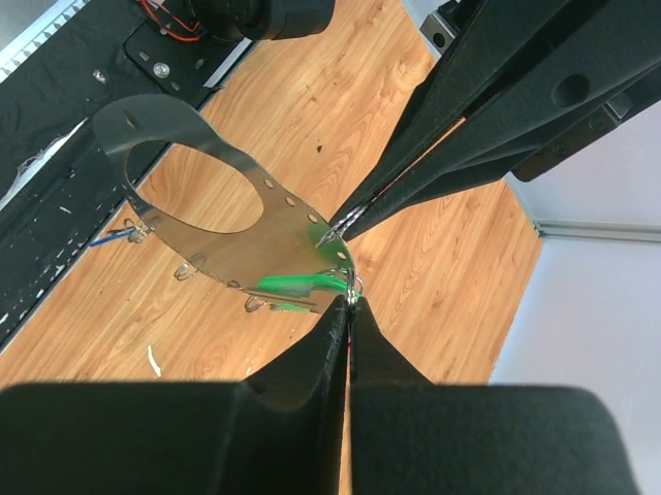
What's the distance to the spot at [545, 320] from the camera position? I need it in cm. Answer in a sentence. -> The spot at [545, 320] has a depth from the camera of 85.9 cm.
Estimate the distance that separates the spot at [103, 215] and the spot at [616, 381]. I need it in cm. Answer in a sentence. -> Between the spot at [103, 215] and the spot at [616, 381], the distance is 79.7 cm.
distance from camera to the spot at [44, 120]? I need it in cm. Answer in a sentence. -> The camera sees the spot at [44, 120] at a depth of 37.2 cm.
checking depth order, the spot at [616, 381] or the spot at [103, 215] nearer the camera? Answer in a sentence. -> Comparing how far the spot at [616, 381] and the spot at [103, 215] are from the camera, the nearer is the spot at [103, 215].
For the spot at [511, 166] and the spot at [499, 182], whose distance to the camera is larger? Answer in a sentence. -> Between the spot at [511, 166] and the spot at [499, 182], the greater distance from the camera belongs to the spot at [499, 182].
depth of the spot at [501, 289]
I need it in cm. Answer in a sentence. -> The distance between the lens and the spot at [501, 289] is 84.2 cm.
